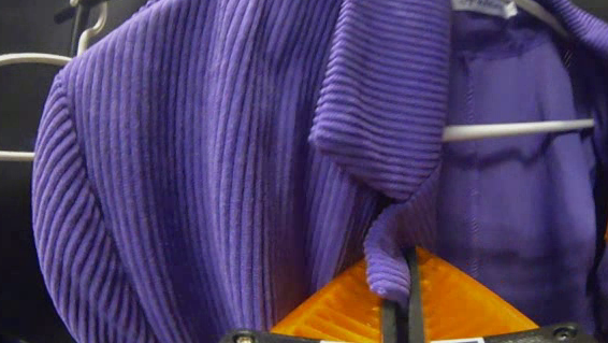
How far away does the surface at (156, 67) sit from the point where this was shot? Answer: 11.2 centimetres
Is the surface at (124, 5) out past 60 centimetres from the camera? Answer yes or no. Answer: no
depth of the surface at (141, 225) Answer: 12.0 centimetres
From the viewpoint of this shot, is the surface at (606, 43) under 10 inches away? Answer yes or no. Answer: yes
